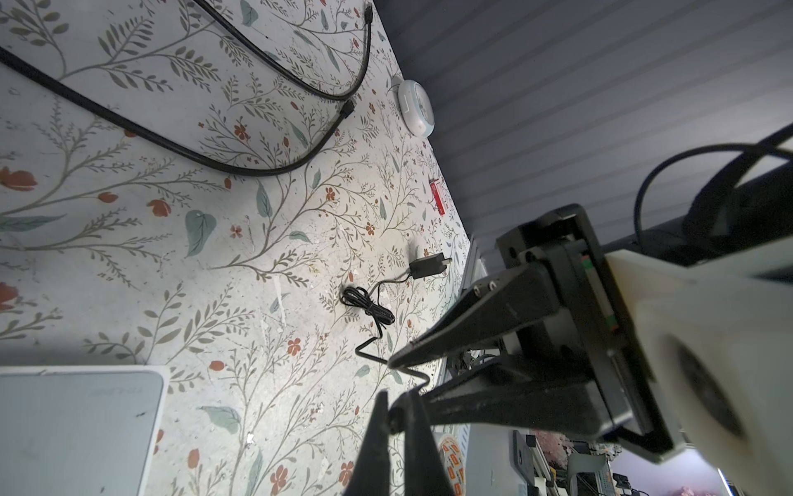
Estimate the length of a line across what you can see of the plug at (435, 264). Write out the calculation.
Actual span ≈ 6.8 cm
Edge pixels: (410, 271), (451, 260)
Span in pixels = √((451 − 410)² + (271 − 260)²) = 42 px
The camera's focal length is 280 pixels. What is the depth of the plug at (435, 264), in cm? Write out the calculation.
Distance = focal length × actual span ÷ span in pixels = 280 × 6.8 ÷ 42 = 45.3 cm
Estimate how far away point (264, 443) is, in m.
0.204
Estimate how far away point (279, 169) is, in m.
0.264
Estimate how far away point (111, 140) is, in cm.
16.9
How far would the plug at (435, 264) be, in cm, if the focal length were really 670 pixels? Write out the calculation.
Distance = focal length × actual span ÷ span in pixels = 670 × 6.8 ÷ 42 = 108.5 cm
